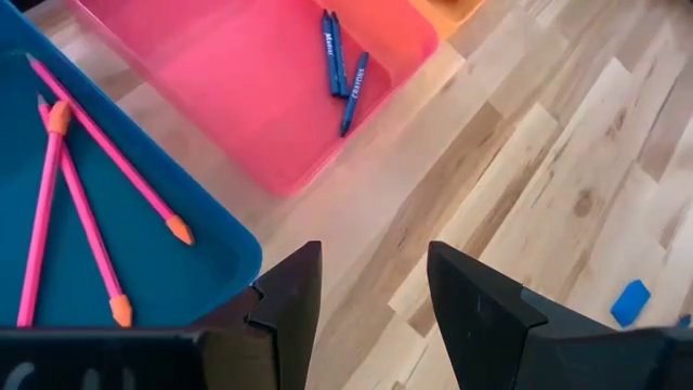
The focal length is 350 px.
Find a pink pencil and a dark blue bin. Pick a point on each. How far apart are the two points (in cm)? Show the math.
Pink pencil: at (177, 225), depth ≈ 25.2 cm
Dark blue bin: at (179, 277), depth ≈ 25.4 cm
Gap in the image plane ≈ 3.8 cm
Depth gap = 25.4 - 25.2 = 0.2 cm
Straight-line distance = √(gap in the image plane² + depth gap²) = √(3.8² + 0.2²) = 3.8 cm
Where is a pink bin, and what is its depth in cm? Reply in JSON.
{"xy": [227, 53], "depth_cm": 29.9}
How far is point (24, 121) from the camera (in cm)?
24.8
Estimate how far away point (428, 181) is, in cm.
32.6
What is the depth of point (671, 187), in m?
0.409
